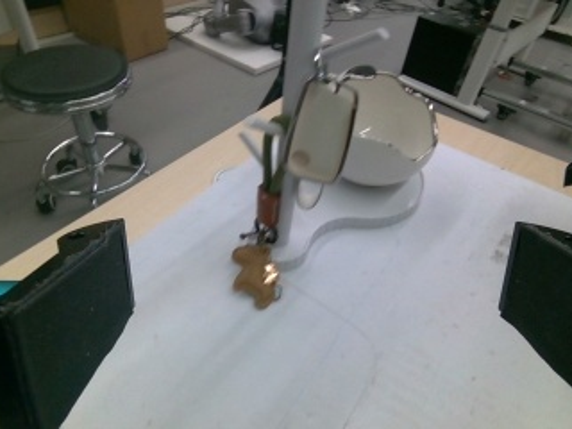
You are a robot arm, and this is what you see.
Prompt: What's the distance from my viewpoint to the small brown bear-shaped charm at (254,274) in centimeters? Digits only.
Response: 33.6

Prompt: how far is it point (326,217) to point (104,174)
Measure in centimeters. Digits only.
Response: 102.4

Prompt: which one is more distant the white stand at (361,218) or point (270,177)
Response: white stand at (361,218)

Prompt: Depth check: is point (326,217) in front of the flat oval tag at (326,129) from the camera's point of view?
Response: nope

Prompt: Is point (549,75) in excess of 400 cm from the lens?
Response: nope

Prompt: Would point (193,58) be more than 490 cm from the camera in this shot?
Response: nope

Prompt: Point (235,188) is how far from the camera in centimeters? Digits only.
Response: 43.1

